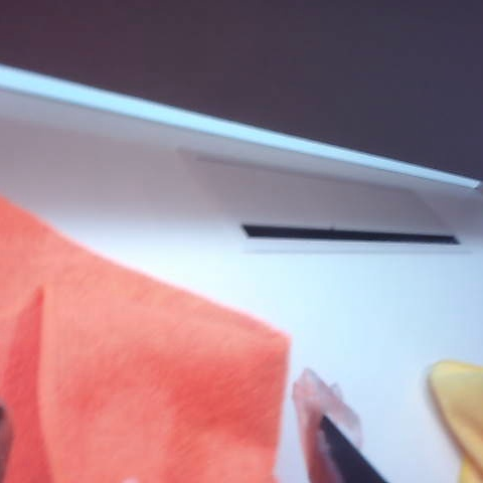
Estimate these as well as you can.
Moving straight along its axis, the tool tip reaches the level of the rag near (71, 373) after 2.6 in.
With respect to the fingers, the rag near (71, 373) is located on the left.
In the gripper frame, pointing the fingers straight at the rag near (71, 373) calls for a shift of 1.6 in to the left and 2.1 in down.
